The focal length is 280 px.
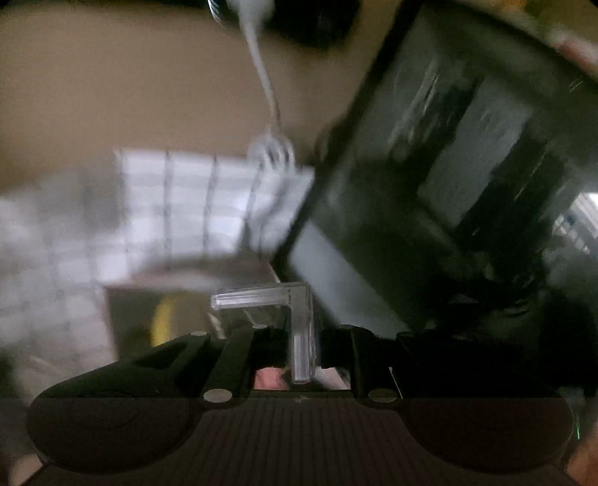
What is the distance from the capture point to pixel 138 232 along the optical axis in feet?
0.866

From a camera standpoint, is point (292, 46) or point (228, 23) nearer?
point (228, 23)

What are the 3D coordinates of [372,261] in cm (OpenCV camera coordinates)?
(7.5, 1.6, 28.0)

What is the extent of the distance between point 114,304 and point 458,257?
1.037ft

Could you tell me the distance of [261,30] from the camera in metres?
0.207

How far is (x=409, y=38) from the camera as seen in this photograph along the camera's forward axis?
0.189 metres

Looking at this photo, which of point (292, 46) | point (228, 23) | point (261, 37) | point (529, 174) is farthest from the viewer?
point (292, 46)

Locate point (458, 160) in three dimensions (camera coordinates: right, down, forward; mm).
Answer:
(132, -72, 200)

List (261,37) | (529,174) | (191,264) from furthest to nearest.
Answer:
(191,264) > (261,37) > (529,174)

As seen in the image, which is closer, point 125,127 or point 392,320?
point 125,127

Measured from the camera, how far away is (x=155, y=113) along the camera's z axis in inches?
8.13

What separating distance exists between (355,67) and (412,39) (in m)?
0.127

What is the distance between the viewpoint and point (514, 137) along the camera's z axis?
0.158 metres

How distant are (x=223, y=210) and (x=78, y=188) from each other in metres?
0.163

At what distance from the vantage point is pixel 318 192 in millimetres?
310

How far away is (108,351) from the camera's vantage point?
8.81 inches

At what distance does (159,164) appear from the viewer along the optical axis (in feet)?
0.774

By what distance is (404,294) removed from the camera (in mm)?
259

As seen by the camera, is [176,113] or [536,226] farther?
[176,113]

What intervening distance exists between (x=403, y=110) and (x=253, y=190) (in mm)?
175

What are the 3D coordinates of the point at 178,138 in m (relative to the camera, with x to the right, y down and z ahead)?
(-0.117, -0.105, 0.239)

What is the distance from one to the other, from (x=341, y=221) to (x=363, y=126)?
10.4 centimetres

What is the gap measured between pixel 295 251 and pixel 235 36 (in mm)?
256
